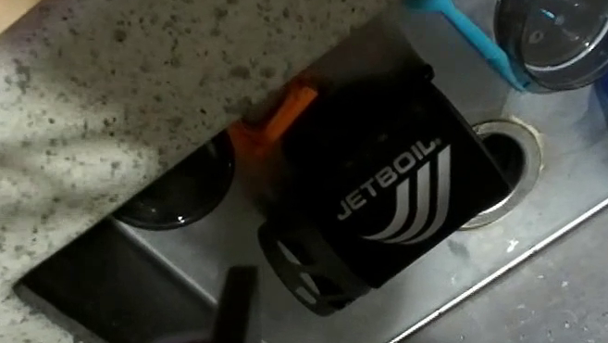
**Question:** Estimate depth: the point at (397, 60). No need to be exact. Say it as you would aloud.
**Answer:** Fifty-three centimetres

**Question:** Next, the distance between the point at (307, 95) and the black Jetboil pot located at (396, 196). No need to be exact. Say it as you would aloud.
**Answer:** Ten centimetres

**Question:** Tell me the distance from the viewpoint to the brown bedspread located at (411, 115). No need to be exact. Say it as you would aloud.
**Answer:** Not in the image

